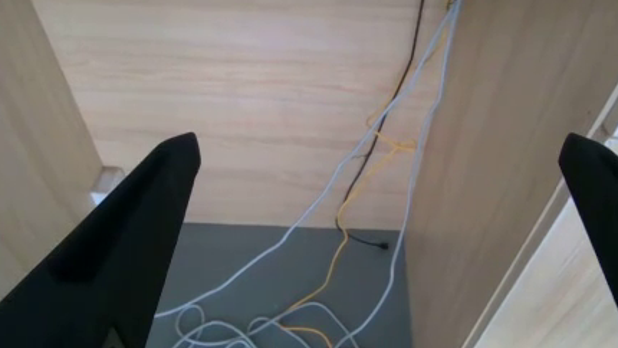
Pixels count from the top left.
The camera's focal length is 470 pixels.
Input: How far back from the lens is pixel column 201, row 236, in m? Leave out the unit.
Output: 1.250
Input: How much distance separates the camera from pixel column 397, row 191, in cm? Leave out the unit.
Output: 112.9
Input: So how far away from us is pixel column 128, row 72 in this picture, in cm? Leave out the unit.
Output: 95.6
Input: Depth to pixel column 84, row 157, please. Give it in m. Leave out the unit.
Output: 1.055
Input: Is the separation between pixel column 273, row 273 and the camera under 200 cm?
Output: Yes
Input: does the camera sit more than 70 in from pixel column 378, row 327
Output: No
